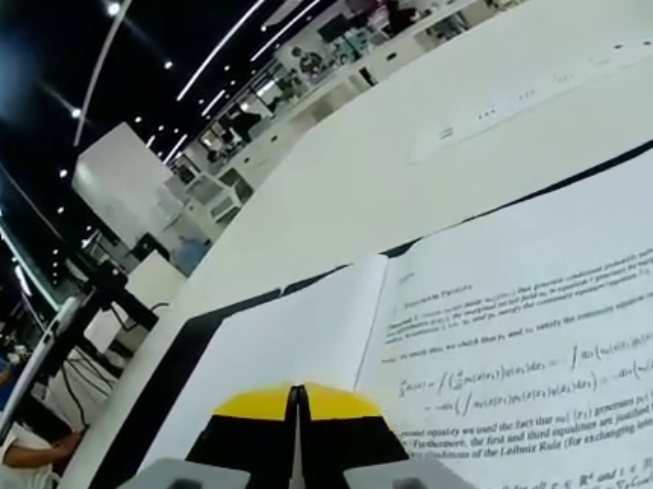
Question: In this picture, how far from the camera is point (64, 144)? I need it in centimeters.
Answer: 320.0

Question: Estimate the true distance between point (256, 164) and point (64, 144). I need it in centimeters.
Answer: 315.1

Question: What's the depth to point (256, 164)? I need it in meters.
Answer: 2.654

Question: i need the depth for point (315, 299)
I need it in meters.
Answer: 0.200

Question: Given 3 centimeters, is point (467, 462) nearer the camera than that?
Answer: No.

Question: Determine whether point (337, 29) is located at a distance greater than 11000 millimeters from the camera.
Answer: No.

